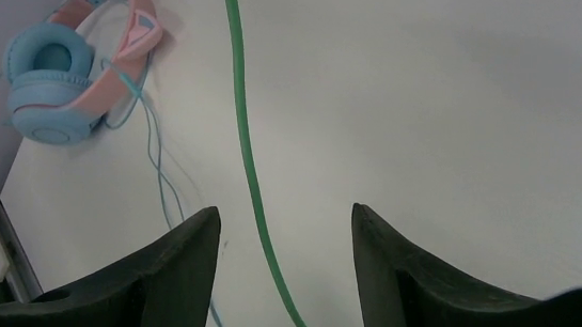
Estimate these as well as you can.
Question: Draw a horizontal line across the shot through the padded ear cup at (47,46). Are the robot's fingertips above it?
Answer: Nope

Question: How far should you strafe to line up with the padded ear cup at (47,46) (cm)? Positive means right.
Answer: -26.6

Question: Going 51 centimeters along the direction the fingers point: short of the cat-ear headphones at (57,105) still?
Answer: Nope

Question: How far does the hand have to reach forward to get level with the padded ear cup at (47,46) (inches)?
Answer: 12.0

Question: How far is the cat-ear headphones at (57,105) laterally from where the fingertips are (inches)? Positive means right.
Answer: -8.7

